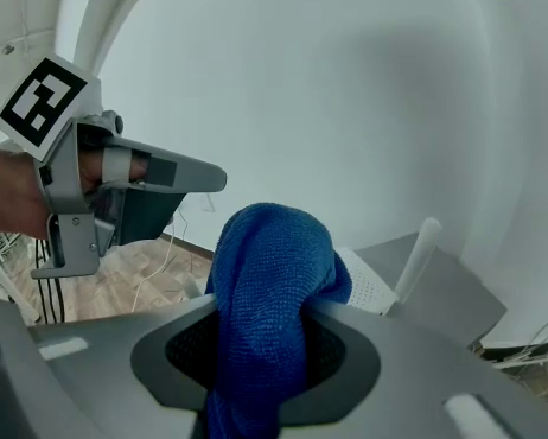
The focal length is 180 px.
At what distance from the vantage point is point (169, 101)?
513 mm

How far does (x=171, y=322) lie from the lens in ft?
0.214

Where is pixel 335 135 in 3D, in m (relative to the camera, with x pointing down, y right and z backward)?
(-0.175, 0.131, -0.346)

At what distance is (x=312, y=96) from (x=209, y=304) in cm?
39.8

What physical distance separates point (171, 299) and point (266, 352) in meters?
0.859

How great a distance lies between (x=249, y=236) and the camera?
9.6 cm

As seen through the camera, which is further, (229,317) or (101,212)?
(101,212)

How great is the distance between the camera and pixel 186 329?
0.212ft

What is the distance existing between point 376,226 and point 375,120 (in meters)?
0.238

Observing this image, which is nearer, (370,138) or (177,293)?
(370,138)

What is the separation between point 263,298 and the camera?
0.082 m

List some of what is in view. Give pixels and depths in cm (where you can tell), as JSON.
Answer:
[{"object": "blue cloth", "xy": [271, 311], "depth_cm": 7.8}, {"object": "router", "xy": [373, 285]}]

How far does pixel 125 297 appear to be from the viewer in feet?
2.467

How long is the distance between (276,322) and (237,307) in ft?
0.066

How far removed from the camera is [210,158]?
56.0cm

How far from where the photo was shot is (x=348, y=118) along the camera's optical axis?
1.031 ft

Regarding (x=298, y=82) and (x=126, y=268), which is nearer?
(x=298, y=82)

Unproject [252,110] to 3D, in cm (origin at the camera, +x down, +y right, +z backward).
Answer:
(-27.4, -5.4, -40.4)
